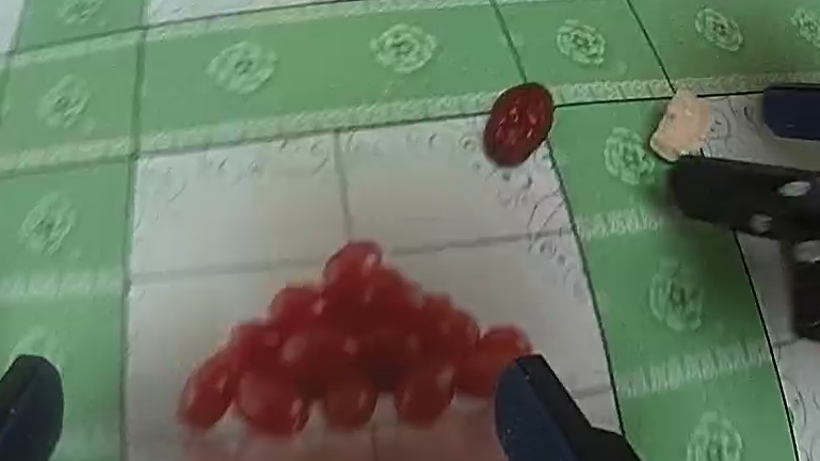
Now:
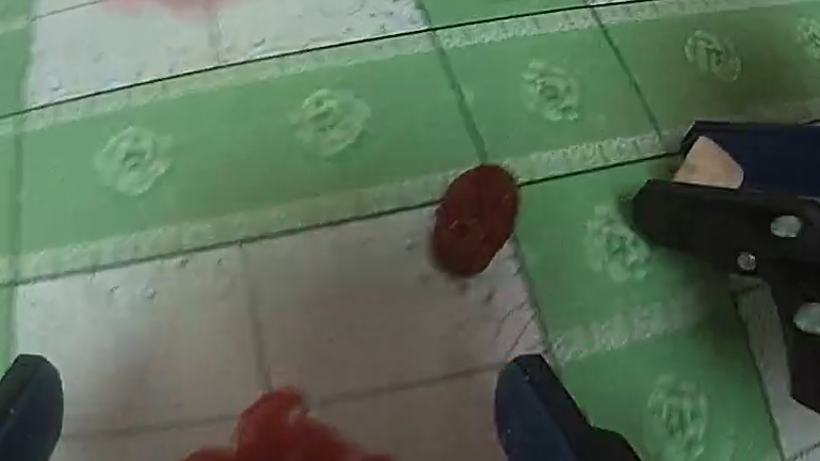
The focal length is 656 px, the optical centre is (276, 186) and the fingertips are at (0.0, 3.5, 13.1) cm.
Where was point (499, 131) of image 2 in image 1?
[539, 67]
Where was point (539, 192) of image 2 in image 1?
[569, 112]
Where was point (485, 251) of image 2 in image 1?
[525, 150]
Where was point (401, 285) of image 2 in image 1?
[458, 170]
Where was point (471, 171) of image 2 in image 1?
[516, 89]
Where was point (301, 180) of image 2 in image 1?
[381, 90]
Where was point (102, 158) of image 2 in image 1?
[216, 65]
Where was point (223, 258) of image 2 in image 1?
[317, 143]
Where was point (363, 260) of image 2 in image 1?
[429, 150]
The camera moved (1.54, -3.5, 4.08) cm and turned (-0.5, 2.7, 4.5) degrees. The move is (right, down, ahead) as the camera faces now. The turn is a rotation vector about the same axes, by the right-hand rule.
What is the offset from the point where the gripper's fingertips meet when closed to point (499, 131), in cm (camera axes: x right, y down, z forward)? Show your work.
Match in image 1: (539, 67)
Lens distortion: too large to triangulate
Estimated depth ≈ 17.7 cm
Right of the camera ≈ 6.3 cm
Down from the camera ≈ -1.5 cm
Offset = (right, down, depth) - fingertips = (6.3, -1.5, 17.7) - (0.0, 3.5, 13.1) = (6.3, -5.0, 4.6) cm
Would the fingertips close on that exact spot? no
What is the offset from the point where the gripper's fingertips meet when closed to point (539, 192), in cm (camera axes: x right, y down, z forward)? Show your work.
Match in image 1: (569, 112)
Lens distortion: too large to triangulate
Estimated depth ≈ 16.6 cm
Right of the camera ≈ 7.0 cm
Down from the camera ≈ 0.2 cm
Offset = (right, down, depth) - fingertips = (7.0, 0.2, 16.6) - (0.0, 3.5, 13.1) = (7.0, -3.3, 3.5) cm
Would the fingertips close on that exact spot? no
